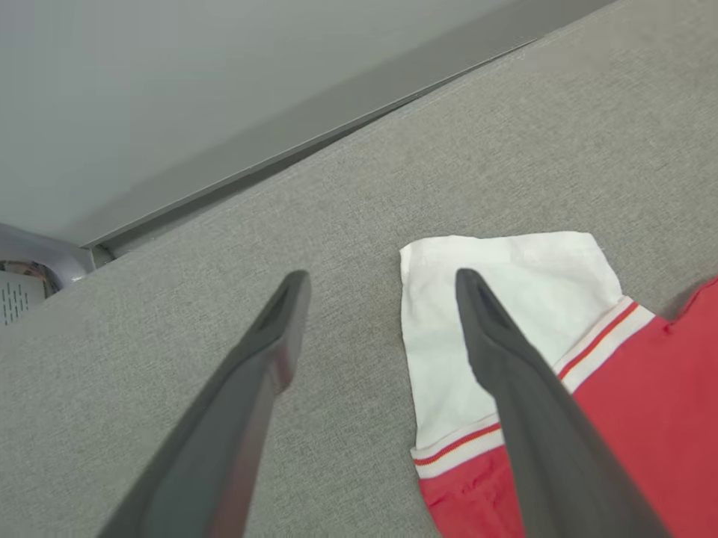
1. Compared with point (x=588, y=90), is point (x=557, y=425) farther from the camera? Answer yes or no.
no
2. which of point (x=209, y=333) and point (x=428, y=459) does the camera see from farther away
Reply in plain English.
As for point (x=209, y=333) and point (x=428, y=459), the farther away is point (x=209, y=333).
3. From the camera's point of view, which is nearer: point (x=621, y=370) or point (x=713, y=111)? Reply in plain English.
Depth-wise, of point (x=621, y=370) and point (x=713, y=111), the nearer is point (x=621, y=370).
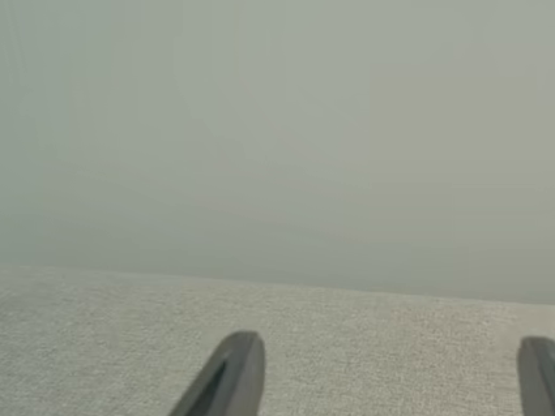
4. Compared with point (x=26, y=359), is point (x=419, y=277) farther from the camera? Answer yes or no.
yes
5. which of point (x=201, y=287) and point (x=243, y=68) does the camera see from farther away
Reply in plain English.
As for point (x=201, y=287) and point (x=243, y=68), the farther away is point (x=243, y=68).
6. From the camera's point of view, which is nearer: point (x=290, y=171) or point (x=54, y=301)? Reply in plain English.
Depth-wise, of point (x=290, y=171) and point (x=54, y=301), the nearer is point (x=54, y=301).
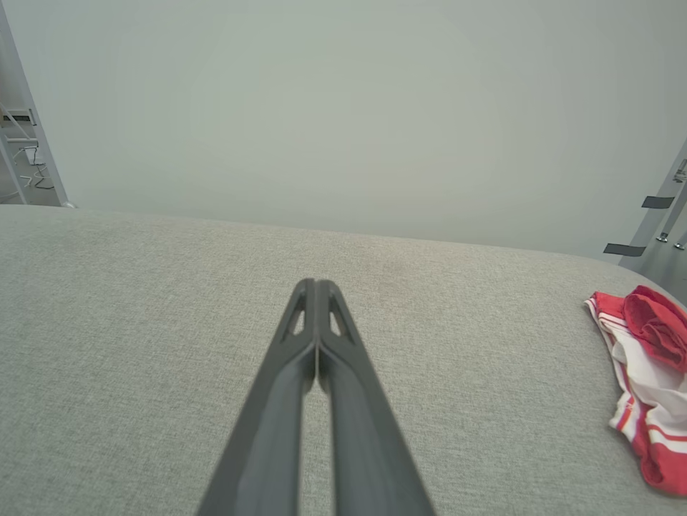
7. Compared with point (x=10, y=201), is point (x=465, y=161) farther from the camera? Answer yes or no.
no
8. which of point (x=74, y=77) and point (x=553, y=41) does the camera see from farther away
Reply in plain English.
As for point (x=74, y=77) and point (x=553, y=41), the farther away is point (x=74, y=77).
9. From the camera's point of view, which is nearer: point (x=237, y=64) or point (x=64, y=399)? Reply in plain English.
Depth-wise, of point (x=237, y=64) and point (x=64, y=399), the nearer is point (x=64, y=399).
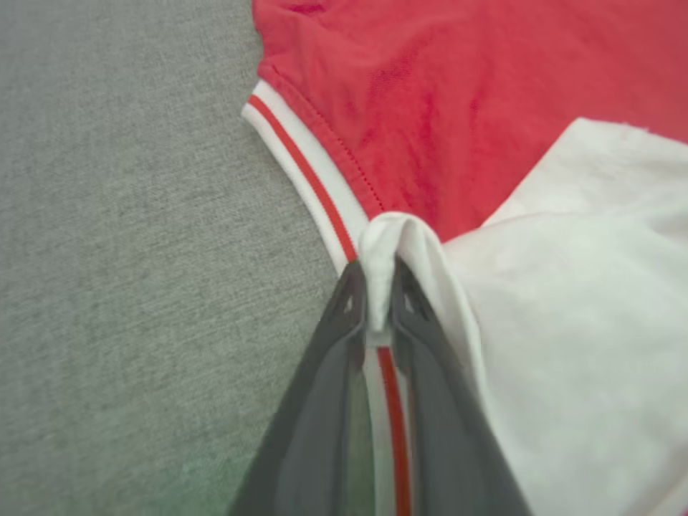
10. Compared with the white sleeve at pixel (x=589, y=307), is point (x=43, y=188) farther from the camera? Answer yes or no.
yes
